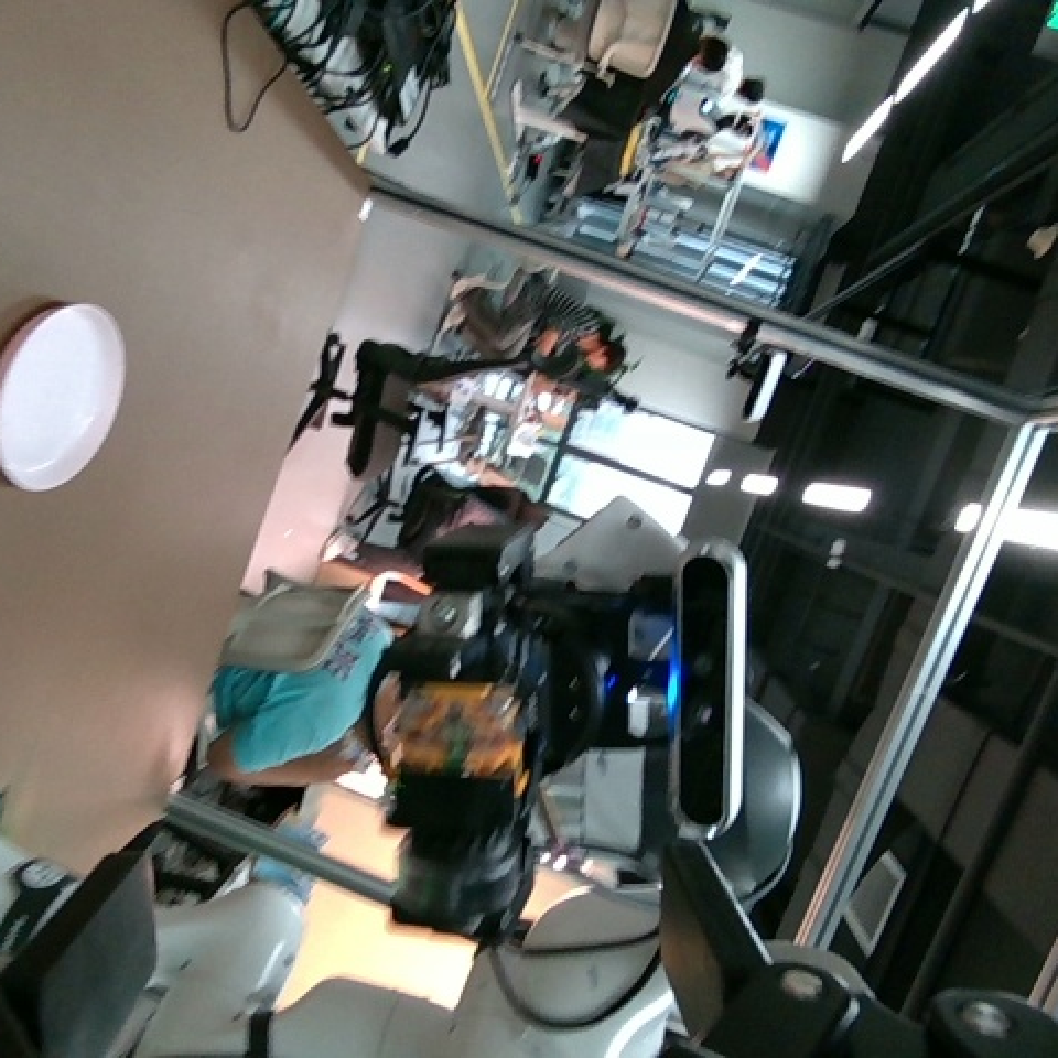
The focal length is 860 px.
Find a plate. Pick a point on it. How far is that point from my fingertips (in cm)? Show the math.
Where the fingertips would meet: at (413, 861), depth ≈ 16.4 cm
Plate: at (56, 380), depth ≈ 81.8 cm
Forward = object depth − fingertip depth = 81.8 − 16.4 = 65.4 cm
Right of the fingertips ≈ -38.6 cm
Down from the fingertips ≈ -21.5 cm
Straight-line distance = √(forward² + right² + down²) = √(65.4² + (-38.6)² + (-21.5)²) = 78.9 cm
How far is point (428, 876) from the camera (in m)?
0.30
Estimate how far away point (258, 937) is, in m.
0.88
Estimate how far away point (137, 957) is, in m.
0.14
